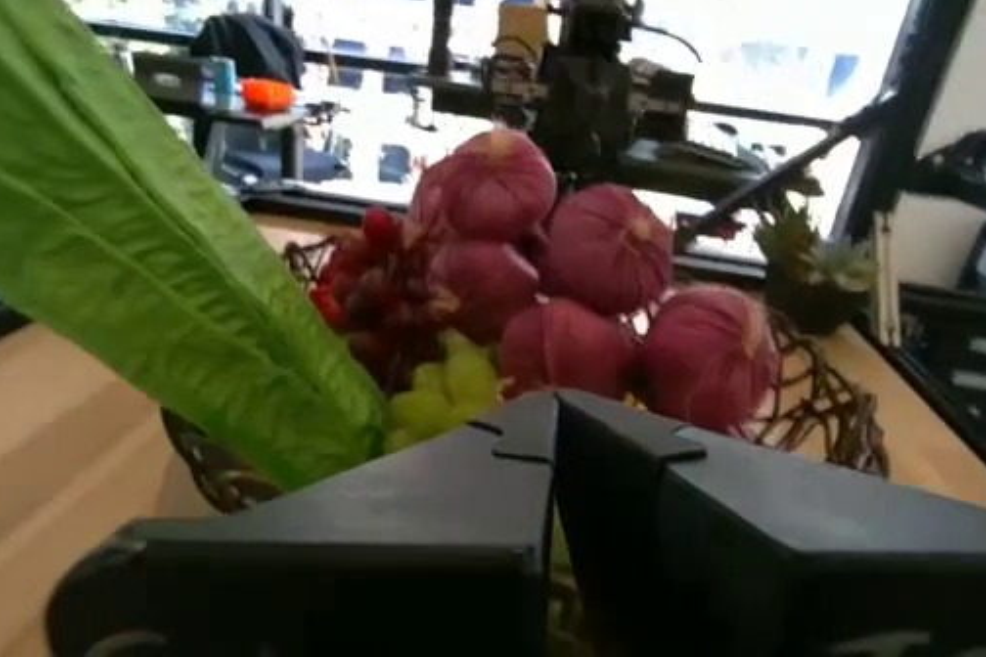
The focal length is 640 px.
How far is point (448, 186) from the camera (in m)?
0.28
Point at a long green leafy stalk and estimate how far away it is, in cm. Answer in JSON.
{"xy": [36, 175], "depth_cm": 15.1}
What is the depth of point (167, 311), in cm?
17.7
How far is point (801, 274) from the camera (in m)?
0.63
